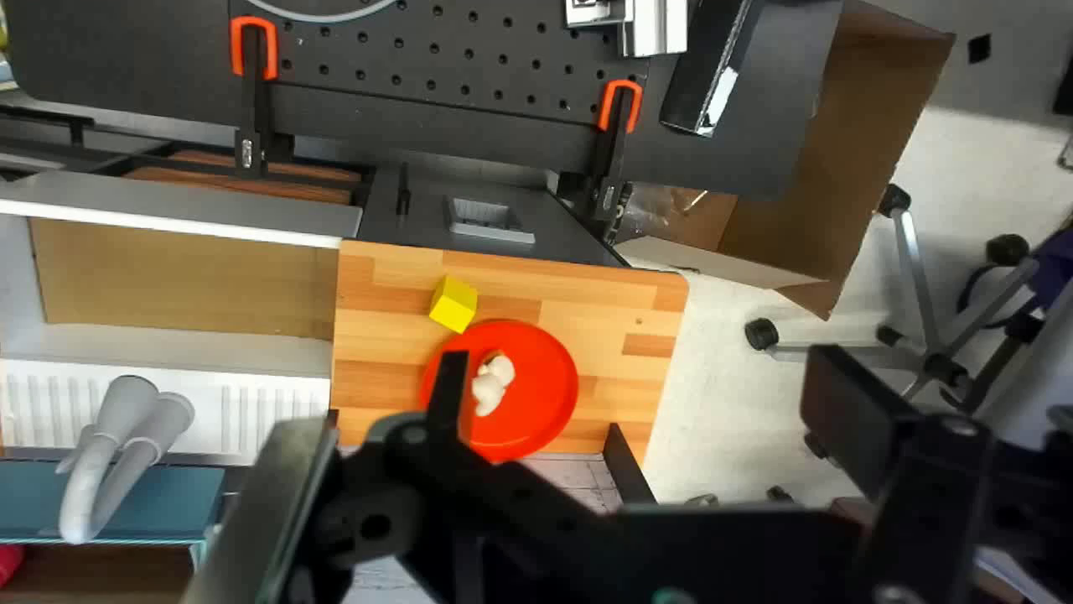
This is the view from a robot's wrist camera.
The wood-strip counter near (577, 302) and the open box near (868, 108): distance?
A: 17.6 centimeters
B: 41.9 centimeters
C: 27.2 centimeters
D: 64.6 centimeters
D: 64.6 centimeters
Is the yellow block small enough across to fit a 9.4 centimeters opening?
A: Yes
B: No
A: Yes
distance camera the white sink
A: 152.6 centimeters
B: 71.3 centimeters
B: 71.3 centimeters
